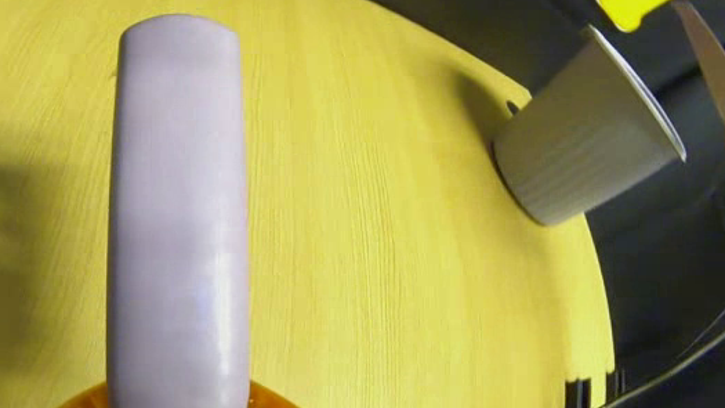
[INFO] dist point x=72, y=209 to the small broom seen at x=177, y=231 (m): 0.205
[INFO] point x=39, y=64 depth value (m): 0.281
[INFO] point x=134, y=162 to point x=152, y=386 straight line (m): 0.066
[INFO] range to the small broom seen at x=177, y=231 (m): 0.102
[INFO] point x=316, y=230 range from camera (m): 0.375
